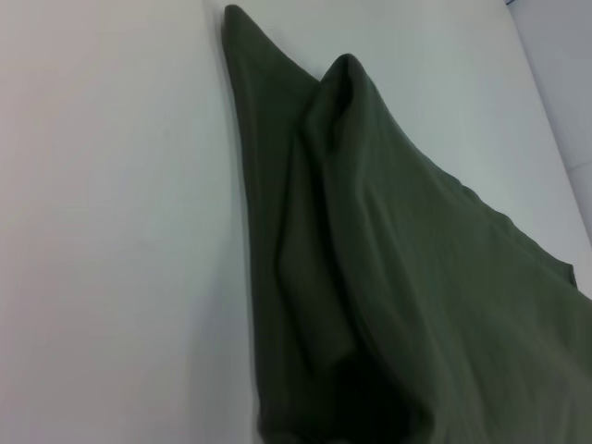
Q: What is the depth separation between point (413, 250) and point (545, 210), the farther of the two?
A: Looks like 375 mm.
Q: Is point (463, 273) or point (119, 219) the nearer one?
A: Point (119, 219), it seems.
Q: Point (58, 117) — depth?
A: It's 166 mm away.
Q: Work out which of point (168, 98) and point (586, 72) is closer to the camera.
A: Point (168, 98) is closer.
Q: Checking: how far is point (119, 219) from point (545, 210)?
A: My estimate is 636 mm.
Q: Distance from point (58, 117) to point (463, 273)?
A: Somewhere around 270 mm.
